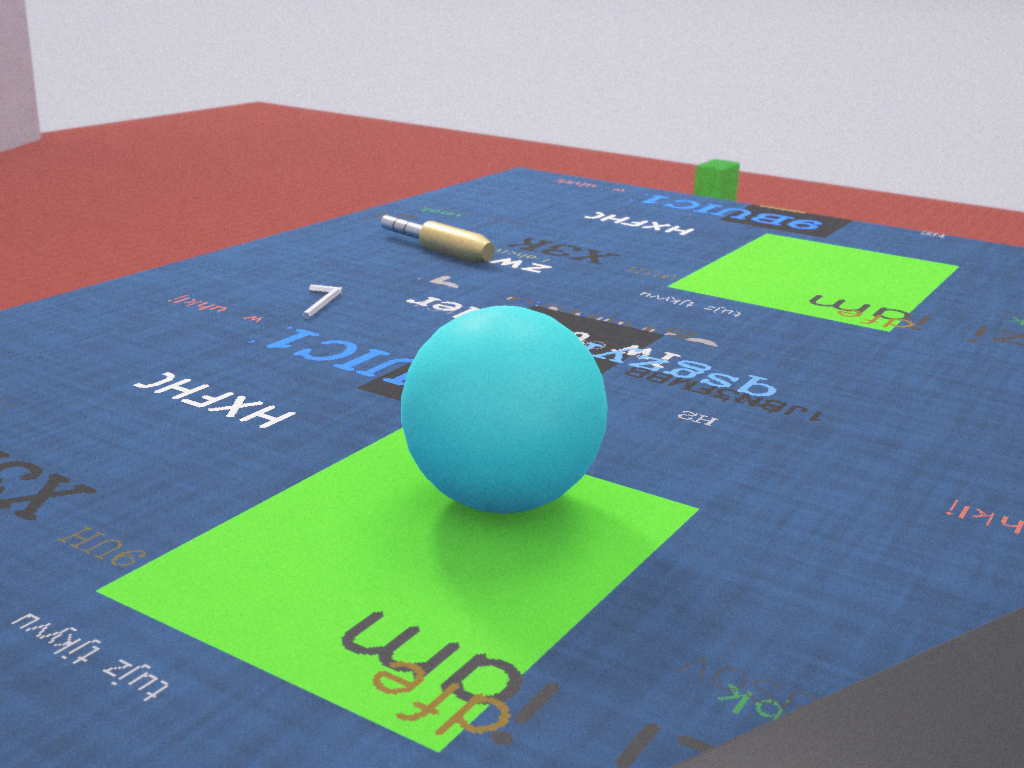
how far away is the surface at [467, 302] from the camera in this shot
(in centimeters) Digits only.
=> 43.8
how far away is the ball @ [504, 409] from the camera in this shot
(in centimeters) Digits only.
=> 25.4
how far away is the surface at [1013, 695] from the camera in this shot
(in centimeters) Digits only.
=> 20.8
